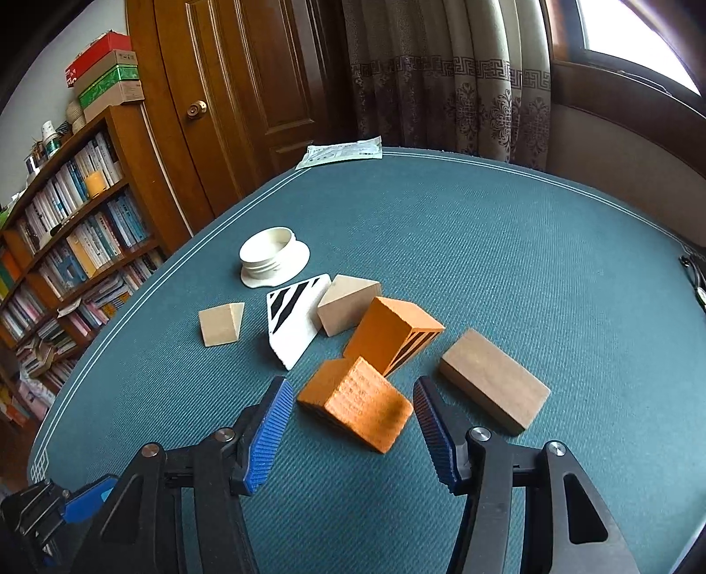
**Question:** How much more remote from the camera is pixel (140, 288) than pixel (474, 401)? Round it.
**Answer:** Approximately 13 cm

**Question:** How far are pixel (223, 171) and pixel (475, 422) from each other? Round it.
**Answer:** Approximately 106 cm

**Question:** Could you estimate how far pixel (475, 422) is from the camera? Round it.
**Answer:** Approximately 12 cm

